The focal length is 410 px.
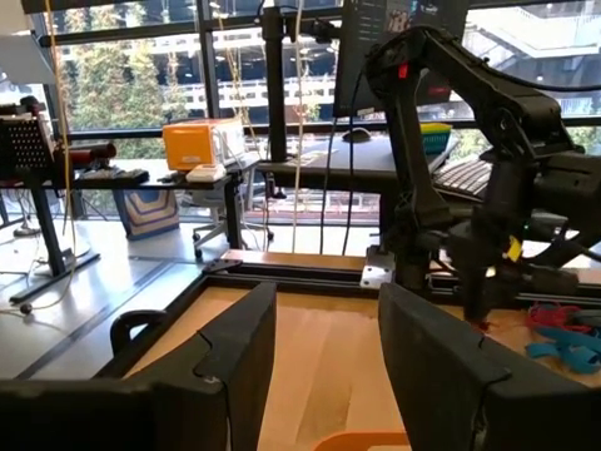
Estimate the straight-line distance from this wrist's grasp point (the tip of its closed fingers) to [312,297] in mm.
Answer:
585

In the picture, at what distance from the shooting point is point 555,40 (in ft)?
9.752

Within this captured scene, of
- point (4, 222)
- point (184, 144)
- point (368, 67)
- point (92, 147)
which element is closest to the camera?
point (368, 67)

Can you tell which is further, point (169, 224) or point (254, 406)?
point (169, 224)

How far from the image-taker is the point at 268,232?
3153mm

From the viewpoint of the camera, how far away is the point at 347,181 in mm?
993

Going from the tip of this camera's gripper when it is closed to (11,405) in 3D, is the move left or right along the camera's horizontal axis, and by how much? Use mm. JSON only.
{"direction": "left", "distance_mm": 33}

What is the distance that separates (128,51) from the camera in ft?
11.182

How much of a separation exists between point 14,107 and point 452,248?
2.355m

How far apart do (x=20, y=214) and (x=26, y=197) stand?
238 millimetres

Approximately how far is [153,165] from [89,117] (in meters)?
1.701

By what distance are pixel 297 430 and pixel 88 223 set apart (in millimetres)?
3871

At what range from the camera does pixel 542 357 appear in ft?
1.673

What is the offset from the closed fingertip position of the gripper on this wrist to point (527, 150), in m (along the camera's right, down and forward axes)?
(0.238, -0.101, 0.332)

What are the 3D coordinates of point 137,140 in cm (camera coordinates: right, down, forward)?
(-142.9, -73.8, 351.5)

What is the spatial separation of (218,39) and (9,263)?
241.9cm

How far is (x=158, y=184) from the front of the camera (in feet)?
6.666

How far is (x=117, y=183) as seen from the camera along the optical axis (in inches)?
81.93

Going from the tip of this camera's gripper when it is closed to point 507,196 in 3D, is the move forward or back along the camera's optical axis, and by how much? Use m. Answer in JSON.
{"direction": "forward", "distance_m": 0.350}

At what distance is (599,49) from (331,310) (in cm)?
342.2

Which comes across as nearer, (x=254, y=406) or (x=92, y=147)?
(x=254, y=406)

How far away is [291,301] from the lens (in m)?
0.675

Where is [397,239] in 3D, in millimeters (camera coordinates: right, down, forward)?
(156, 23, 655)

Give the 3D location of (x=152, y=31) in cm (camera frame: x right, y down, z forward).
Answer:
(-123.4, -160.7, 334.2)

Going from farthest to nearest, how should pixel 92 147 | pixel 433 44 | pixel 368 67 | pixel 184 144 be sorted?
1. pixel 92 147
2. pixel 184 144
3. pixel 368 67
4. pixel 433 44

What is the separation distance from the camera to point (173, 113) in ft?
11.548

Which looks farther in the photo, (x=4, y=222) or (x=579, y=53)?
(x=4, y=222)
